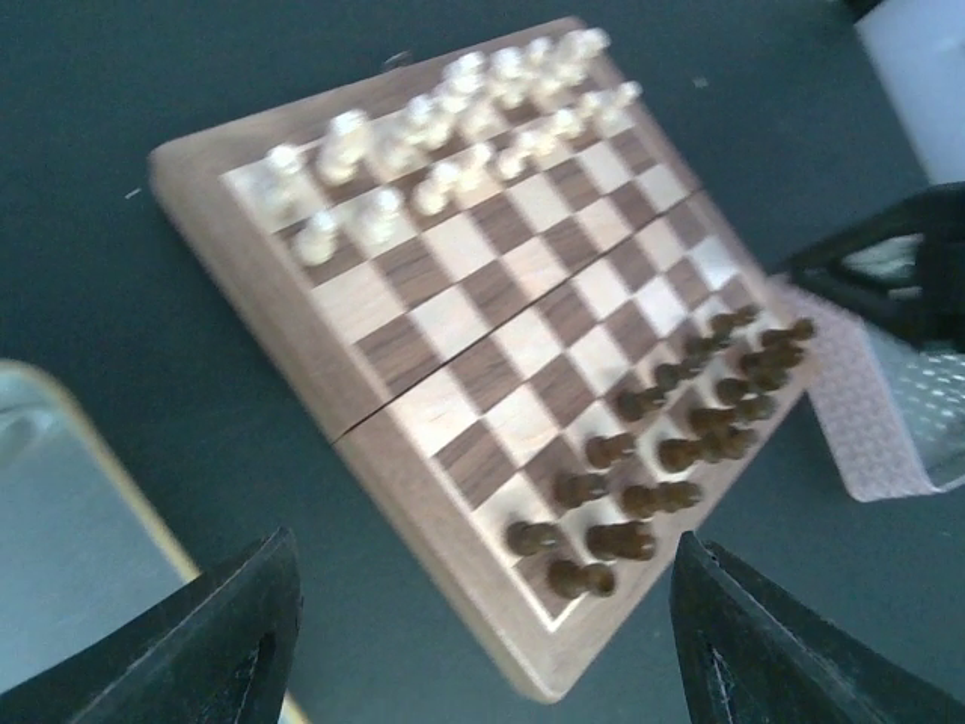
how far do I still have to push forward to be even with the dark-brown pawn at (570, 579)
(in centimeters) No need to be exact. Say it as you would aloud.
twelve centimetres
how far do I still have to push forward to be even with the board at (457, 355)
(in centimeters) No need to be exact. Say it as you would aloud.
eighteen centimetres
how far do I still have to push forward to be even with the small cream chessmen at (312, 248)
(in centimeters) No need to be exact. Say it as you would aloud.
seventeen centimetres
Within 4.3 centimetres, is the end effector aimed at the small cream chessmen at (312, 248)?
no
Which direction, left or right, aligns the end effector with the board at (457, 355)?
left
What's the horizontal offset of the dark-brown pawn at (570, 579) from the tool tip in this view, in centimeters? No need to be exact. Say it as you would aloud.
right: three centimetres
